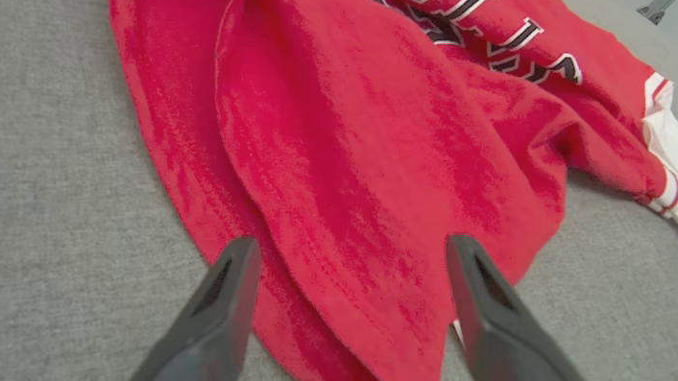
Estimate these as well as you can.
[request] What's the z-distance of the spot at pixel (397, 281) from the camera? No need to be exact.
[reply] 15 cm
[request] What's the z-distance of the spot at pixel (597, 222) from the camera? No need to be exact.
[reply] 24 cm
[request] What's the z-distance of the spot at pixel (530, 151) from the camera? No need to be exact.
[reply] 22 cm
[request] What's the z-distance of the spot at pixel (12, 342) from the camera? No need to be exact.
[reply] 12 cm
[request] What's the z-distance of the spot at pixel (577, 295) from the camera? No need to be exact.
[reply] 20 cm
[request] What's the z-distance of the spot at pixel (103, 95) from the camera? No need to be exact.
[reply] 17 cm
